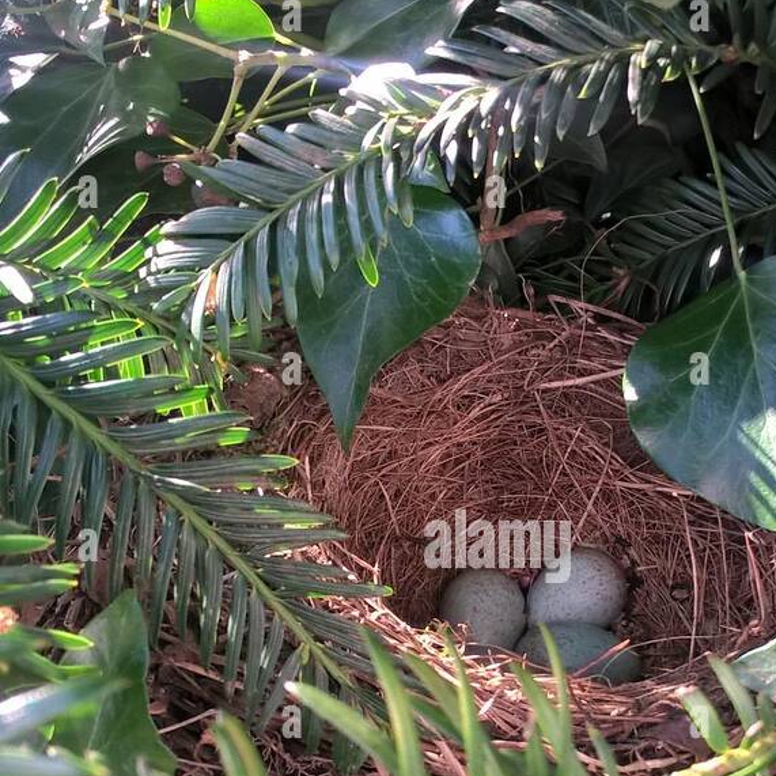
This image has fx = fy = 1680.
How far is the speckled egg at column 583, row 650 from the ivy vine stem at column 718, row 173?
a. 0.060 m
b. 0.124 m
b
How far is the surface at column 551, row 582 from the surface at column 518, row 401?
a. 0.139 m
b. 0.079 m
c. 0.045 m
c
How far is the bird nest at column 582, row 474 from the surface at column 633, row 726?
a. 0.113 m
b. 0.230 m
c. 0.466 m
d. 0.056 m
a
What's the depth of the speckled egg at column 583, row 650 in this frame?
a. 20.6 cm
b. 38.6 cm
b
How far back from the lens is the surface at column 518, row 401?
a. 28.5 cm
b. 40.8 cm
b
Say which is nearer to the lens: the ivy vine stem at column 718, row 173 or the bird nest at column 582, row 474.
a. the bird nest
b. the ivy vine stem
b
